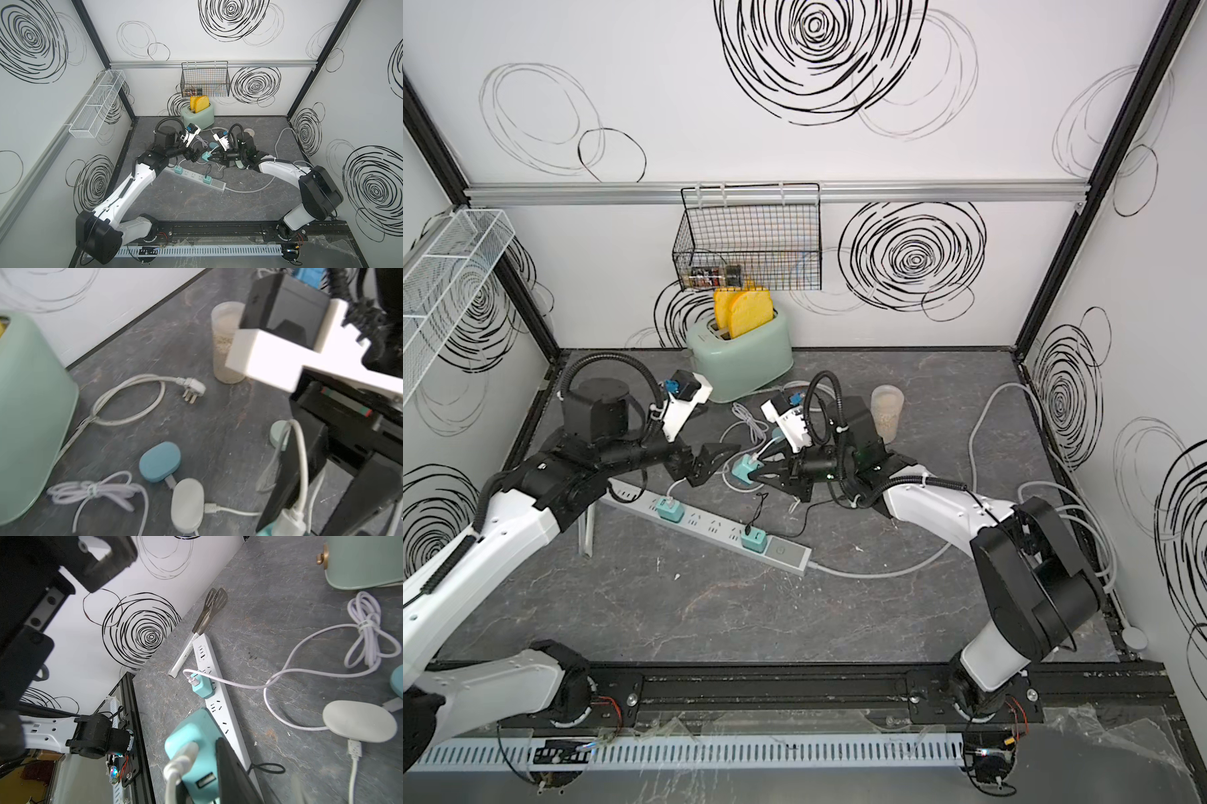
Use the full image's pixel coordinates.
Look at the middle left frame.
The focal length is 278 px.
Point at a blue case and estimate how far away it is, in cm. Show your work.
Location: (160, 462)
Edge pixels: (150, 448), (169, 474)
Apparent size = sqrt((169 - 150)^2 + (474 - 448)^2) = 32 px
Physical size ≈ 4.4 cm
Distance from the camera = focal length * physical size / apparent size = 278 * 4.4 / 32 = 38.2 cm
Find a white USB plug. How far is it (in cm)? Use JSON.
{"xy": [287, 528], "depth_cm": 15.0}
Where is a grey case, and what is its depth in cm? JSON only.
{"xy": [187, 505], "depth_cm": 34.9}
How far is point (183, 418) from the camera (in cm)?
46.3
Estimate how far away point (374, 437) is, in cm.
15.7
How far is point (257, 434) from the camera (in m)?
0.442
